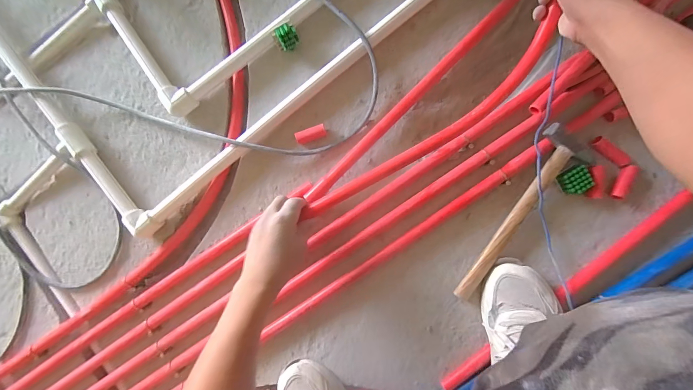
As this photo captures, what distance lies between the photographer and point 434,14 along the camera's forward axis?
0.512 m

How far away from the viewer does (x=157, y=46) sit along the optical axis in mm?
542

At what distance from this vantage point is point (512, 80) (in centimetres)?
41.5

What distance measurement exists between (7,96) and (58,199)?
206 mm

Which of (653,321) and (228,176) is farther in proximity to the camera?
(228,176)

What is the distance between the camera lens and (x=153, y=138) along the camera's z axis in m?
0.541

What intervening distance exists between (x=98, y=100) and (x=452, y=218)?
0.672 m

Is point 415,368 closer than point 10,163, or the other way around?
point 415,368

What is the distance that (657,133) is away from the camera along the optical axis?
0.285 meters

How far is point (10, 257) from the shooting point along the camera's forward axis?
551mm

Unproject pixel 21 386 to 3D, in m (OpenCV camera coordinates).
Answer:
(-0.574, 0.338, 0.525)

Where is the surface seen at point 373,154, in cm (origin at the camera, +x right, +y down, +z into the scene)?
(4.7, -7.1, 51.7)

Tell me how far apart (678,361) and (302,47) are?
1.822 ft

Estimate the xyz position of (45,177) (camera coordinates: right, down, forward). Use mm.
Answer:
(-566, -32, 558)

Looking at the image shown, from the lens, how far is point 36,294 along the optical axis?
1.820ft

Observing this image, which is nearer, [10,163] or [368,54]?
[368,54]

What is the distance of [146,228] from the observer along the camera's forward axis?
1.696 feet

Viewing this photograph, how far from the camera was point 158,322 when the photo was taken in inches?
20.41

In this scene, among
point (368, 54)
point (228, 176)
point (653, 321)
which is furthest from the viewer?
point (228, 176)

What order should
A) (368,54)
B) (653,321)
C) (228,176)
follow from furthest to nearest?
(228,176)
(368,54)
(653,321)

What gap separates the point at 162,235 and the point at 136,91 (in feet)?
0.884

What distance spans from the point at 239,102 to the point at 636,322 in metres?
0.567

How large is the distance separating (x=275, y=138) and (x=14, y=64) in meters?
0.509
